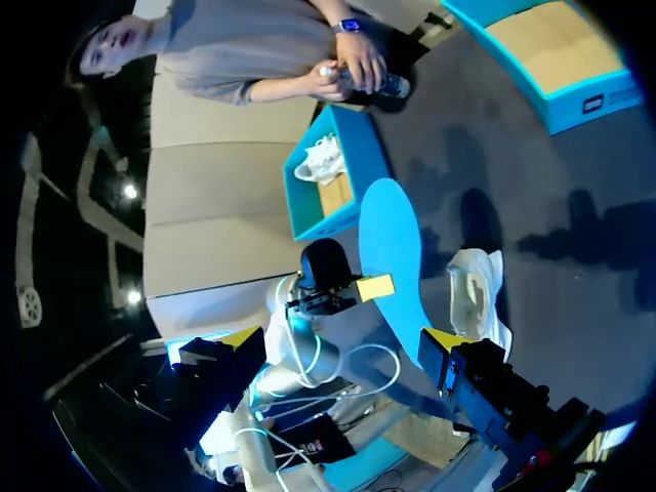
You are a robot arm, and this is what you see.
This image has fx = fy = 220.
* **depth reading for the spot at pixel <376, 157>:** 0.521 m
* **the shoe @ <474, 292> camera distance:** 0.362 m
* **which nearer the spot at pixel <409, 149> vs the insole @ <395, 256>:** the insole @ <395, 256>
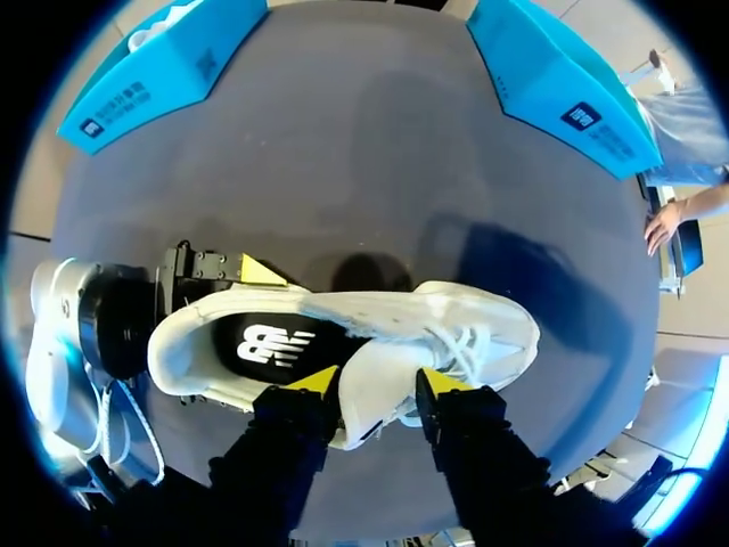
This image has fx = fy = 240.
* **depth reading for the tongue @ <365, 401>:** 0.104 m
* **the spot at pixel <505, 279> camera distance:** 0.229 m
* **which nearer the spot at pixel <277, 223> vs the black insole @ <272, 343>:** the black insole @ <272, 343>
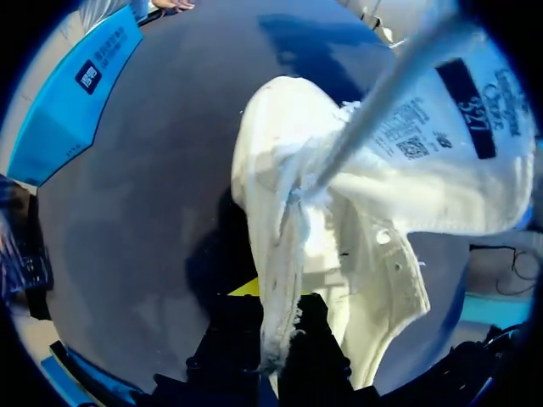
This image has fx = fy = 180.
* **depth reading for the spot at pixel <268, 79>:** 0.187 m
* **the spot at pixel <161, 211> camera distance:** 0.157 m
